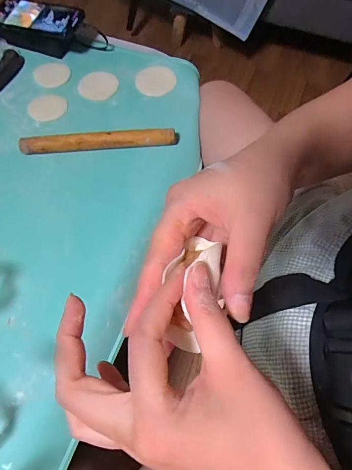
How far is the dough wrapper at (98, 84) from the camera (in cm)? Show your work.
Opposite edges: (78, 86), (118, 86)
True size ≈ 7.4 cm
Apparent size = 118 − 78 = 40 px
Focal length ≈ 340 px
Distance from the camera = focal length × true size ÷ apparent size = 340 × 7.4 ÷ 40 = 62.9 cm
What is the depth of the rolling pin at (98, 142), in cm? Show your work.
Opposite edges: (18, 146), (178, 136)
True size ≈ 25.6 cm
Apparent size = √((178 − 18)² + (146 − 136)²) = 160 px
Distance from the camera = focal length × true size ÷ apparent size = 340 × 25.6 ÷ 160 = 54.4 cm
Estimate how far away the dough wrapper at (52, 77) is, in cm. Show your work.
Opposite edges: (33, 74), (70, 74)
True size ≈ 7.0 cm
Apparent size = 70 − 33 = 37 px
Distance from the camera = focal length × true size ÷ apparent size = 340 × 7.0 ÷ 37 = 64.3 cm
